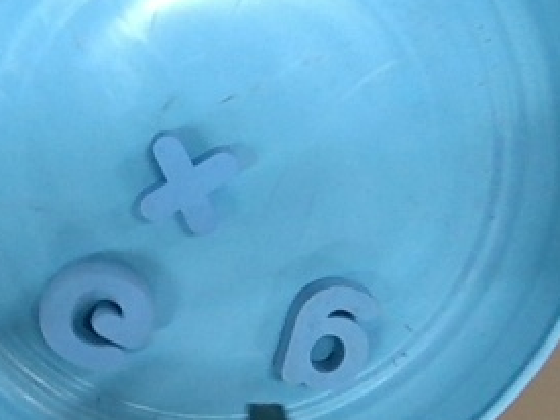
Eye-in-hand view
Say the depth of the surface at (x=436, y=310). (in cm) Roughly is fine. Number only.
24
How much distance separates the camera from the surface at (x=194, y=418)? (in cm) Roughly is fine. Number only.
23
I'd like the distance from the camera to the surface at (x=21, y=206). (in cm) Roughly is fine. Number only.
21
If I'm looking through this camera, how far away is the surface at (x=182, y=162)? (in cm) Roughly is fine. Number only.
21
How much distance separates the camera from the surface at (x=337, y=147)? (in cm) Roughly is fine. Number only.
22
depth from camera for the surface at (x=322, y=227)
(in cm) Roughly is fine. Number only.
23
Checking: how far is the surface at (x=337, y=147) from the surface at (x=21, y=206)? (in cm) Roughly is fine. Number only.
9
